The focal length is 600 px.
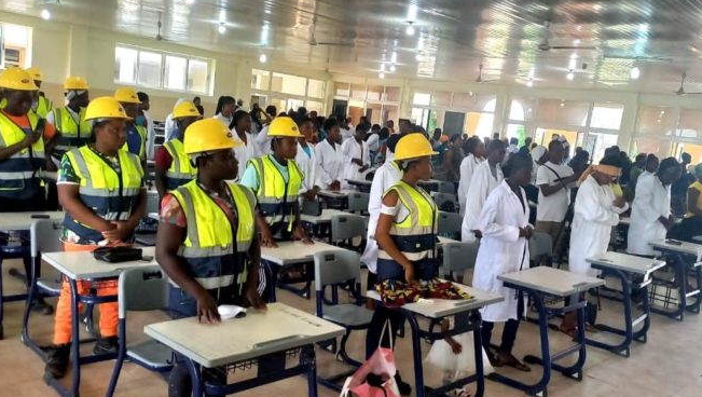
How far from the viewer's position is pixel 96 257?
3.13 meters

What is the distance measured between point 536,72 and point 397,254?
40.5ft

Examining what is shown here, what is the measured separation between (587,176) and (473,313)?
2713mm

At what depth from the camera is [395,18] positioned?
9227 millimetres

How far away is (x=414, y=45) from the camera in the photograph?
1201cm

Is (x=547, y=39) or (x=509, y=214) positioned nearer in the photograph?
(x=509, y=214)

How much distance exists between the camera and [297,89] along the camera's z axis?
22.3 meters

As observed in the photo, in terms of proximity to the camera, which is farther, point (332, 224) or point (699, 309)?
point (699, 309)

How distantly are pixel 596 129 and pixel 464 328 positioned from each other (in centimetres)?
1615

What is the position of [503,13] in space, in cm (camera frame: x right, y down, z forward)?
(201, -245, 799)

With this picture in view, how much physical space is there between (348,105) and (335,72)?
4.75ft

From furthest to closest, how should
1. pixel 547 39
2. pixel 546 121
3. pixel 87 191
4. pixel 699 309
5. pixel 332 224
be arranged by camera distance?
pixel 546 121
pixel 547 39
pixel 699 309
pixel 332 224
pixel 87 191

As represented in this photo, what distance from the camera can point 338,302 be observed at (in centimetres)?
519

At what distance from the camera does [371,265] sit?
15.9 feet

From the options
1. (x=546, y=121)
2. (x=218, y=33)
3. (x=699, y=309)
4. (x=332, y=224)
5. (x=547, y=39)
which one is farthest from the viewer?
(x=546, y=121)

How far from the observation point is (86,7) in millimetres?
11675

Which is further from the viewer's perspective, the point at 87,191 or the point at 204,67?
the point at 204,67

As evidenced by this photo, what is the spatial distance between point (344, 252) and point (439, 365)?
885mm

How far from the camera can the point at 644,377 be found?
466cm

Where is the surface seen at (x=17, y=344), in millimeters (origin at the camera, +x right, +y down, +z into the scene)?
(-2109, 925, 3782)

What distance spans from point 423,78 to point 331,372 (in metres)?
17.3

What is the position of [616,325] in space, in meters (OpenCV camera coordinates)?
(2.61, 1.25, 5.94)

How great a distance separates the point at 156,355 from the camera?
109 inches
